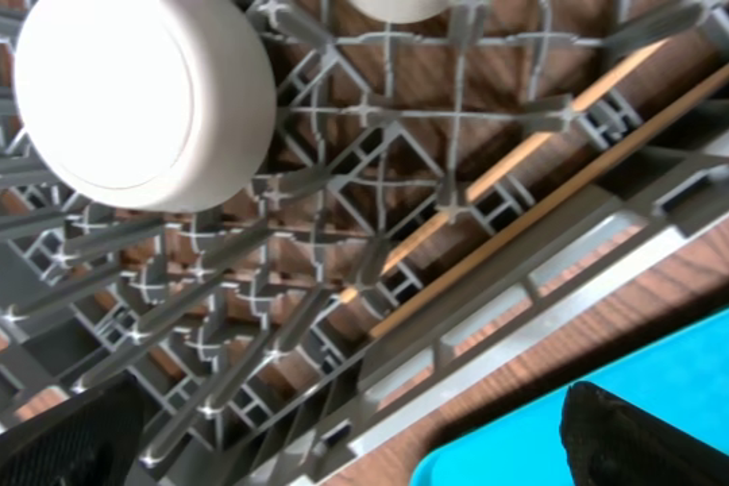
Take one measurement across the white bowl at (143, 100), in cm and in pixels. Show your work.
True span ≈ 11.3 cm
Opposite edges: (15, 106), (274, 106)
Apparent span = 274 − 15 = 259 px
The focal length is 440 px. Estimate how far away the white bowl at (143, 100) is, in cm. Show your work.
Distance from the camera = focal length × true span / apparent span = 440 × 11.3 / 259 = 19.2 cm
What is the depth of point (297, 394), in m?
0.317
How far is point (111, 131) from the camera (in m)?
0.186
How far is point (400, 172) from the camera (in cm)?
25.8
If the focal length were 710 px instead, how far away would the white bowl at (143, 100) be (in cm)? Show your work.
Distance from the camera = focal length × true span / apparent span = 710 × 11.3 / 259 = 31.0 cm
